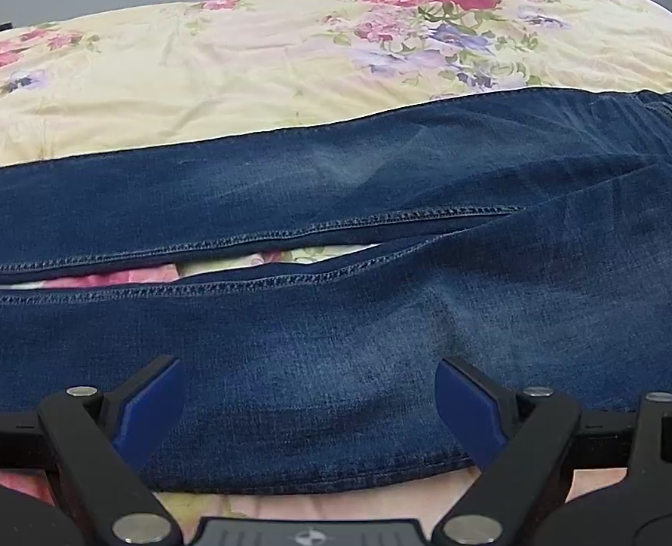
From the viewpoint of this photo, the floral bed at (170, 68) is 0.694 m away.
From the viewpoint of this photo, the surface at (564, 131) is 0.559 m away.
From the viewpoint of this photo, the surface at (433, 374) is 0.345 m away.
From the viewpoint of this photo, the surface at (164, 527) is 0.062 m away.
From the viewpoint of this photo, the surface at (332, 330) is 0.385 m away.
